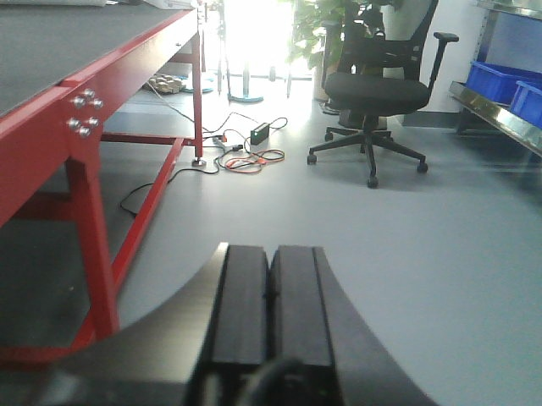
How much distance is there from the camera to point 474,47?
256.8cm

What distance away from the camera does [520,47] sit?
2529 millimetres

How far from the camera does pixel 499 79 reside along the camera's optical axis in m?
2.203

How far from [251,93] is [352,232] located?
185.8cm

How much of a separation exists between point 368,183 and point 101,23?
138.5cm

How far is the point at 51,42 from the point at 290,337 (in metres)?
0.986

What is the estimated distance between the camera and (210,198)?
1.863 m

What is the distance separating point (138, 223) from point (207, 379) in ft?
4.580

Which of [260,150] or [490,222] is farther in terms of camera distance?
[260,150]

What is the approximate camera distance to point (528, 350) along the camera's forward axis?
120.8 centimetres

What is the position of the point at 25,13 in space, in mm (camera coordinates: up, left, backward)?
(506, 700, -1252)

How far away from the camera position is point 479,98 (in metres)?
2.325

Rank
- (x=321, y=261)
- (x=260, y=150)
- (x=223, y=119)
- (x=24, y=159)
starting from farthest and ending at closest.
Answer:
1. (x=223, y=119)
2. (x=260, y=150)
3. (x=24, y=159)
4. (x=321, y=261)

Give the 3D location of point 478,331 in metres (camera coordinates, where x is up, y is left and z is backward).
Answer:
(-0.447, -0.648, -1.259)

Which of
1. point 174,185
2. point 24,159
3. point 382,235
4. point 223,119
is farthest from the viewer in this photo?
point 223,119

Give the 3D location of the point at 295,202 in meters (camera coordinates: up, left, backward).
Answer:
(-0.088, -0.152, -1.874)

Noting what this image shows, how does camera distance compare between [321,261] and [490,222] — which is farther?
[490,222]

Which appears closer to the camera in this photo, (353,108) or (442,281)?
(442,281)

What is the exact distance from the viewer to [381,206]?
6.193 ft

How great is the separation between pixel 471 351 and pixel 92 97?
1.183 meters

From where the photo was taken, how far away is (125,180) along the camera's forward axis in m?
1.946

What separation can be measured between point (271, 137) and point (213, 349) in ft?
8.224

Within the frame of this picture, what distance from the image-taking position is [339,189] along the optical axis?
6.587ft
